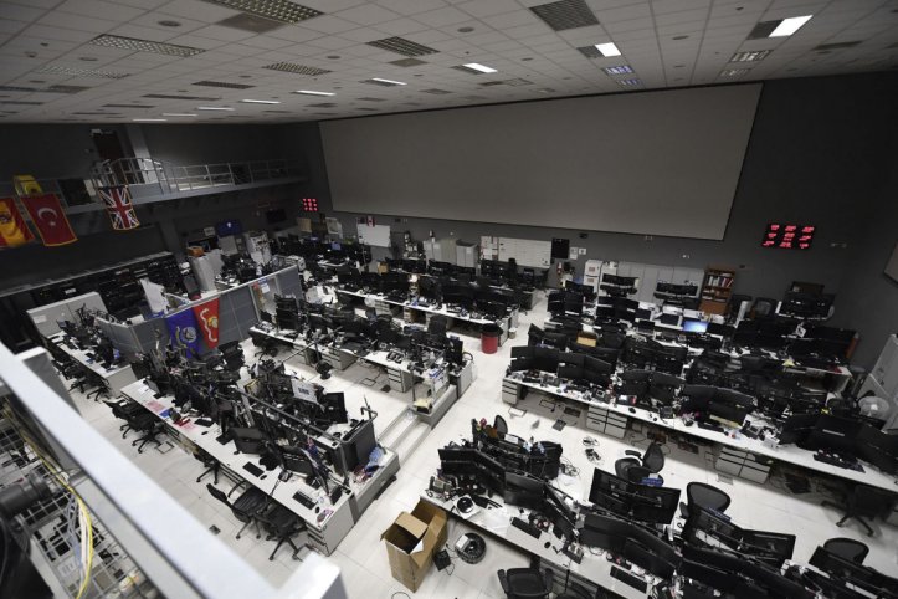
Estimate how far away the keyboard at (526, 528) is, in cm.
462.9
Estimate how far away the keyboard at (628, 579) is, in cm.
410.2
